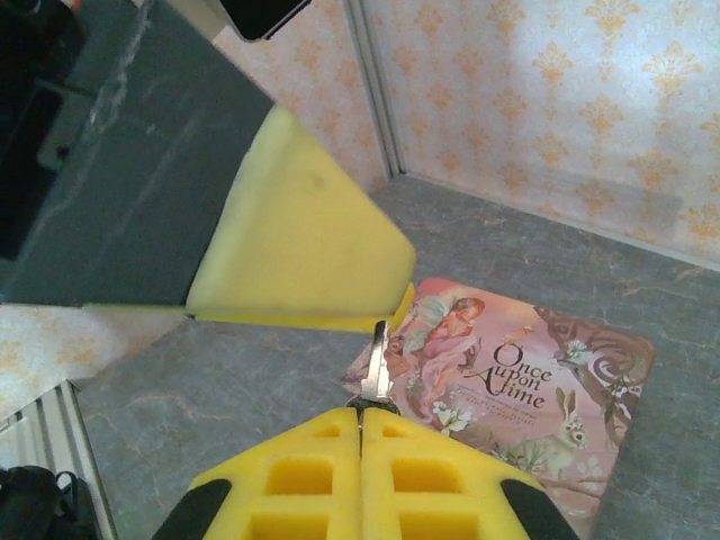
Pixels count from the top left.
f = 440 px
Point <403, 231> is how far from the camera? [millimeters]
Approximately 768 mm.
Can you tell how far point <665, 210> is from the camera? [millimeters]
It's about 580 mm away.
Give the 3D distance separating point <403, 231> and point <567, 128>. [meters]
approx 0.297 m
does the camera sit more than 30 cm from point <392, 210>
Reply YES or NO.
YES
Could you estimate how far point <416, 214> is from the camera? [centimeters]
It's 79.7 cm away.
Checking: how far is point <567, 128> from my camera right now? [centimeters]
Roughly 62.3 cm from the viewpoint.
